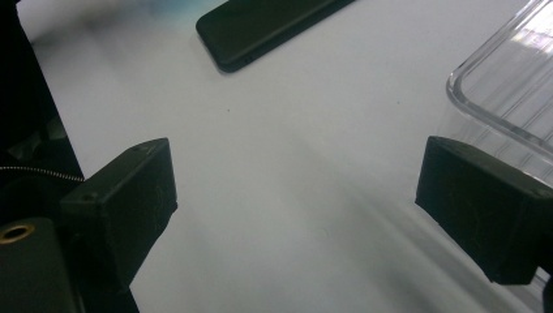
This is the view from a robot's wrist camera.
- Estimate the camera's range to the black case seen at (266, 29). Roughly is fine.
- Roughly 22 centimetres
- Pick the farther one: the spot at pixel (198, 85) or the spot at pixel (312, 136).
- The spot at pixel (198, 85)
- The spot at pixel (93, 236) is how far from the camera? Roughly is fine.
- Roughly 6 centimetres
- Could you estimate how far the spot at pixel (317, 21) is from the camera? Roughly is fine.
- Roughly 22 centimetres
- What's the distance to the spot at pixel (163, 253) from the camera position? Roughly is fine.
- Roughly 16 centimetres
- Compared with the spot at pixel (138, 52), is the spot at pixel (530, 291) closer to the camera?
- Yes
